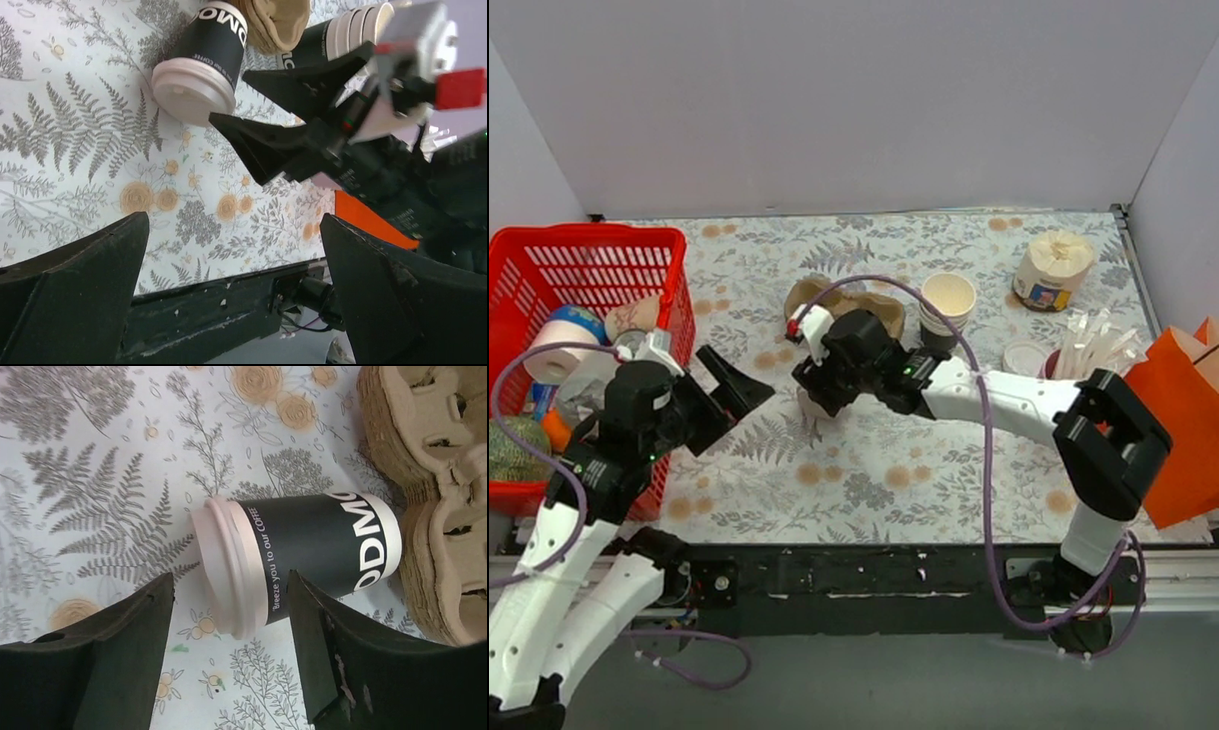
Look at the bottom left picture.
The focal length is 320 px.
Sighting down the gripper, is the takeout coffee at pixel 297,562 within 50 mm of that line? yes
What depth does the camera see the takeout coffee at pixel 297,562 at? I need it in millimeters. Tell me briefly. Estimated at 170 mm.
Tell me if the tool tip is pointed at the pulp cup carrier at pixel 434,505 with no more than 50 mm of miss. no
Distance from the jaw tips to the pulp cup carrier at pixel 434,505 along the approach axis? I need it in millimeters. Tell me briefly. 54 mm.
